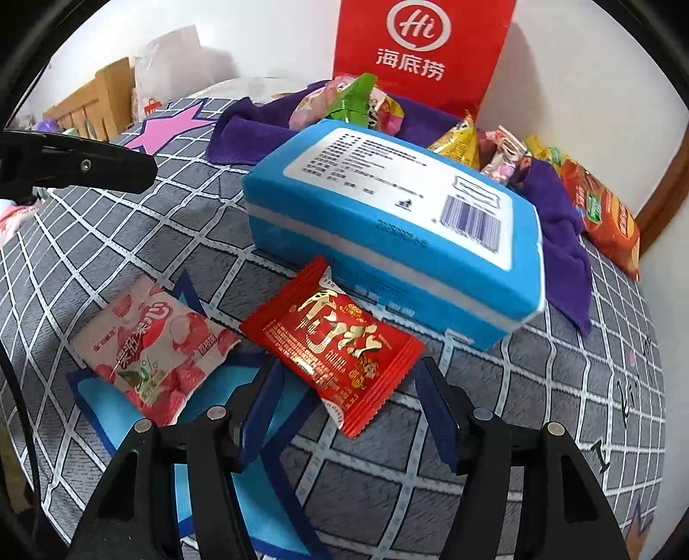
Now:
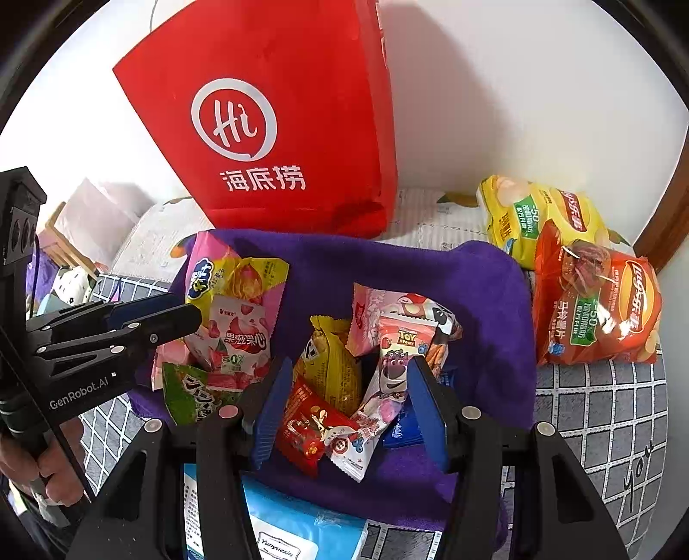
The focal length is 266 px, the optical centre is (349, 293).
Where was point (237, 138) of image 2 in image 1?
[415, 34]
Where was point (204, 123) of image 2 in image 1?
[398, 16]
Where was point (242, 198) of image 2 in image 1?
[383, 71]
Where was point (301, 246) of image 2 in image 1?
[422, 109]
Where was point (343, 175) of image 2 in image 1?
[466, 82]
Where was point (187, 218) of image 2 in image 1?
[289, 86]
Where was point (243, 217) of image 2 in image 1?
hidden
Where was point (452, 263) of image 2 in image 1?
hidden
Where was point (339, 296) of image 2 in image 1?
hidden
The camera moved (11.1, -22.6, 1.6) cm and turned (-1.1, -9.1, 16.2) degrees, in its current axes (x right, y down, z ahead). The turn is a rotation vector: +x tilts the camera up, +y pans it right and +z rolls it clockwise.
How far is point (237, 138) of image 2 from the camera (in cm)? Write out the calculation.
Same point in image 1: (415, 34)
Lens distortion: too large to triangulate
Depth by eye ~ 17.9 cm
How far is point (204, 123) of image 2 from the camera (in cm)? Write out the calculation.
Same point in image 1: (398, 16)
Lens distortion: too large to triangulate
Depth by eye ~ 16.5 cm
